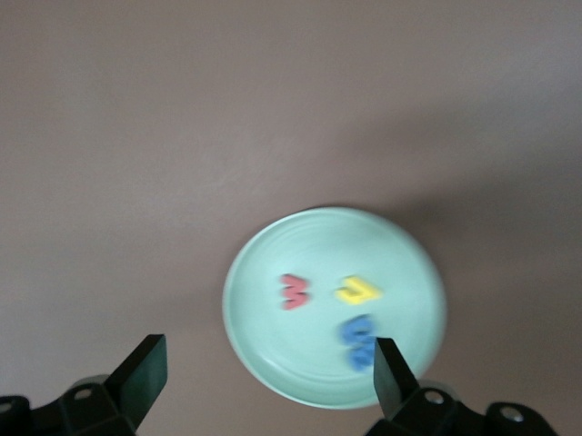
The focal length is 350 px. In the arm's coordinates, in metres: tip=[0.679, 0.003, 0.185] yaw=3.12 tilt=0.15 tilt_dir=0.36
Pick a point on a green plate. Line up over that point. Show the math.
Green plate: at (330, 279)
Where the gripper would land: (309, 258)
Gap right in the picture ≈ 0.020 m
Gap up in the picture ≈ -0.021 m
Picture right, in the arm's axes = (cos(yaw), sin(yaw)) = (cos(3.12), sin(3.12)) = (-1.000, 0.022)
Picture up, in the arm's axes = (-sin(yaw), cos(yaw)) = (-0.022, -1.000)
Move = gap right · picture right + gap up · picture up = 0.020 · (-1.000, 0.022) + (-0.021) · (-0.022, -1.000) = (-0.020, 0.021) m
Target = tip + move = (0.679, 0.003) + (-0.020, 0.021) = (0.659, 0.024) m
Distance to move = √((-0.020)² + 0.021²) = 0.029 m
Lined up already (within 0.02 m)? 0.029 ≥ 0.02, so no
